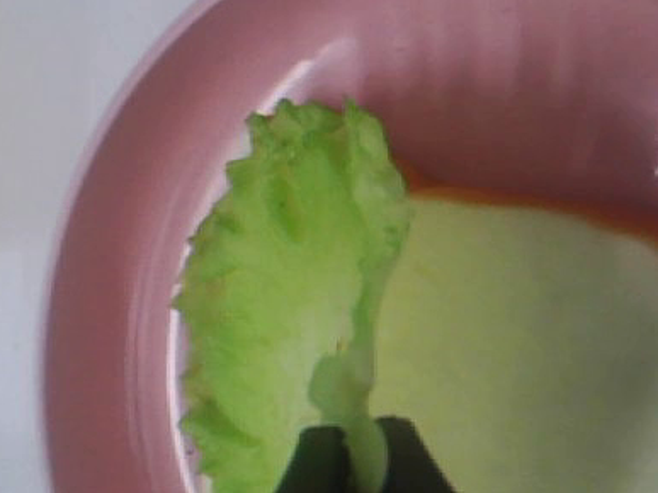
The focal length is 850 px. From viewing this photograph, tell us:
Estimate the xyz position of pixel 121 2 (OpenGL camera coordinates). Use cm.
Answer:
(-5.4, 6.3, -22.4)

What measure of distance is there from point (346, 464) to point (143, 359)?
0.120 meters

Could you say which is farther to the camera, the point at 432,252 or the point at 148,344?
the point at 148,344

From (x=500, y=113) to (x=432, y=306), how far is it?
0.134 ft

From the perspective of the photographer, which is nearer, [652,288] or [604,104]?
[652,288]

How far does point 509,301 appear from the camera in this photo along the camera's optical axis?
141 mm

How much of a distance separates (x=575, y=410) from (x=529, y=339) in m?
0.013

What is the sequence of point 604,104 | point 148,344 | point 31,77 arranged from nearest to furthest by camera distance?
point 604,104, point 148,344, point 31,77

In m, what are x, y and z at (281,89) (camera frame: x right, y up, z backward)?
(-0.010, 0.033, -0.182)

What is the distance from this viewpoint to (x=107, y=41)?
0.228m

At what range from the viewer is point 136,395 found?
214mm

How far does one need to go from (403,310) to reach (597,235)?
36mm

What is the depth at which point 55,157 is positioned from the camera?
24.5cm

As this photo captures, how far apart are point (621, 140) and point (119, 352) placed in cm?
12.9

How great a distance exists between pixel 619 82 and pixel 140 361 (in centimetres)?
13.1

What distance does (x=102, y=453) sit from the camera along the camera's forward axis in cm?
21.1

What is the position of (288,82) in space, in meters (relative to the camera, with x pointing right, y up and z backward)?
(-0.009, 0.035, -0.181)

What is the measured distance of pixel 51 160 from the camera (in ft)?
0.808

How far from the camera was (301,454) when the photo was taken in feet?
0.348

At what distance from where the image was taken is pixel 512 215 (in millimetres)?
140

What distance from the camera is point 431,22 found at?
0.537 feet

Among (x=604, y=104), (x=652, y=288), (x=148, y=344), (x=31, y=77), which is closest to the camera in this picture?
(x=652, y=288)

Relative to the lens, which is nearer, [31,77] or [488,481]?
[488,481]
